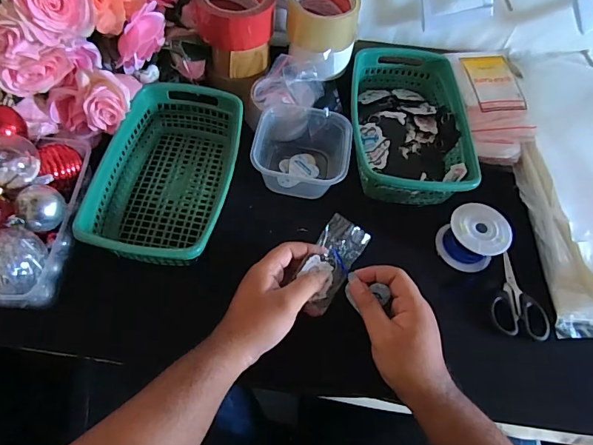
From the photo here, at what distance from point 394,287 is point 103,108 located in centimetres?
38.8

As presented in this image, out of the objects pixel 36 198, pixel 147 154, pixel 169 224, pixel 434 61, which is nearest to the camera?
pixel 36 198

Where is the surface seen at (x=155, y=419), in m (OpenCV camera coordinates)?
(-0.116, 0.160, 0.342)

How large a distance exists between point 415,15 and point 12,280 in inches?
24.25

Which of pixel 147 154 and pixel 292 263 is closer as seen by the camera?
pixel 292 263

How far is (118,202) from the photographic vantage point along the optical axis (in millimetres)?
508

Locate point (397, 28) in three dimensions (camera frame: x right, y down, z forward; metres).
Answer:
(0.152, -0.298, 0.640)

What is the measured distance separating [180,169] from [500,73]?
1.552ft

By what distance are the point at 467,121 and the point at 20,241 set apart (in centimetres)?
55.2

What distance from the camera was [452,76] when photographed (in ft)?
1.98

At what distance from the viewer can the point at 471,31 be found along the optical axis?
2.091ft

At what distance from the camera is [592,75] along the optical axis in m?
0.59

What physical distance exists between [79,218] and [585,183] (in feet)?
1.93

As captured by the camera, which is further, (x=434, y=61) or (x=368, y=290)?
(x=434, y=61)

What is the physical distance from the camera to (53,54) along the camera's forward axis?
44.3cm

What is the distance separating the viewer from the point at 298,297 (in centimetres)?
40.3

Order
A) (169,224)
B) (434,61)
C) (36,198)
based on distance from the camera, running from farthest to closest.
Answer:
(434,61)
(169,224)
(36,198)

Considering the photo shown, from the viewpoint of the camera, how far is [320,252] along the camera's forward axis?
446 mm

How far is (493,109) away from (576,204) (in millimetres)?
159

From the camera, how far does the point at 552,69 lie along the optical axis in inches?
24.10

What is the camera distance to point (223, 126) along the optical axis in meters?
0.58

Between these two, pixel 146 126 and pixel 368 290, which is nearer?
pixel 368 290

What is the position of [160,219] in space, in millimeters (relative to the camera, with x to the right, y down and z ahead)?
(-170, -4, 509)
